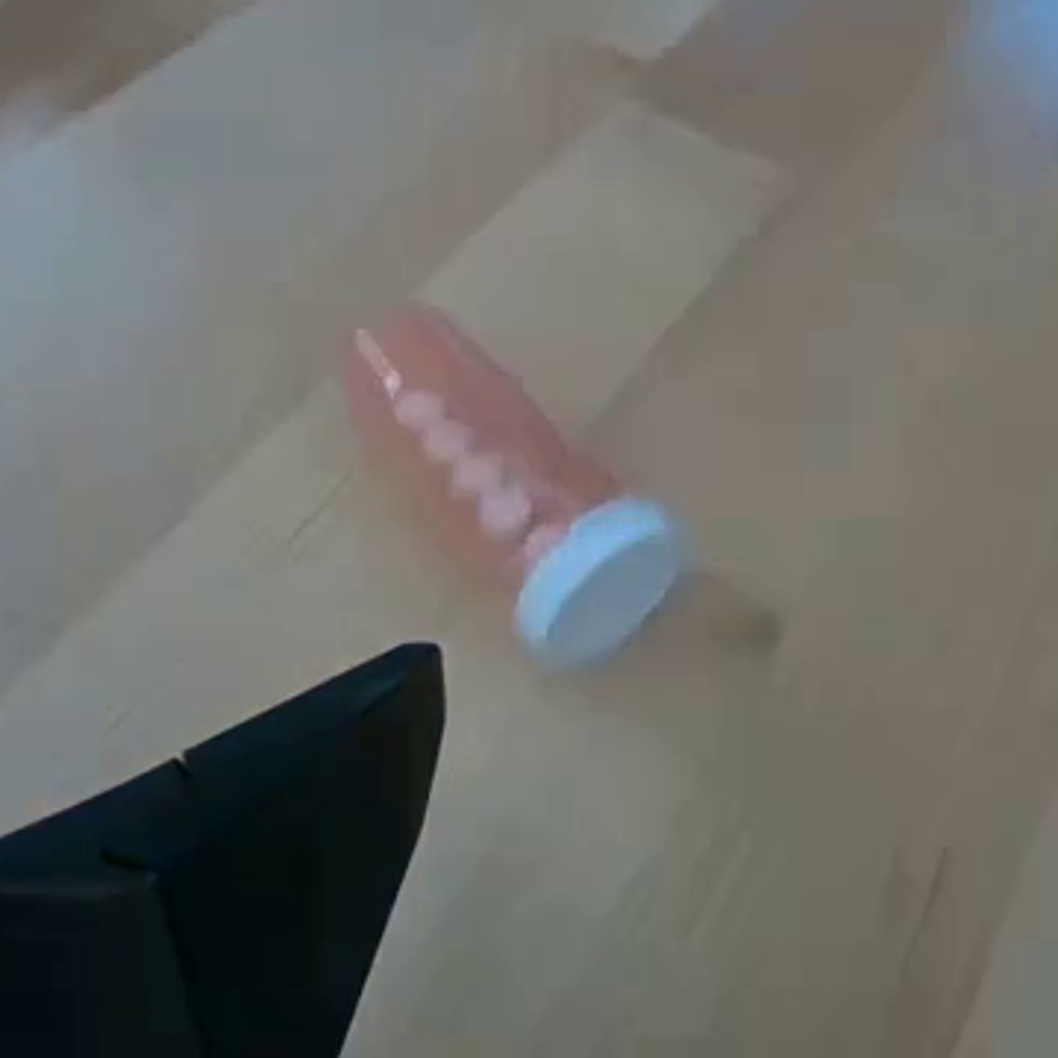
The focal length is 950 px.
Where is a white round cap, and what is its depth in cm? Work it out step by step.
Pixel: (601, 574)
Endpoints: (529, 653), (666, 516)
Size in pixels = √((666 − 529)² + (653 − 516)²) = 194 px
Physical size ≈ 2.8 cm
Depth = focal length × physical size ÷ size in pixels = 950 × 2.8 ÷ 194 = 13.7 cm
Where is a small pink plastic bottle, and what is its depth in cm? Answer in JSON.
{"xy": [477, 471], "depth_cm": 15.7}
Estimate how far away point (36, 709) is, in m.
0.14
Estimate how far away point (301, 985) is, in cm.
7.8
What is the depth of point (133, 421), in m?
0.17
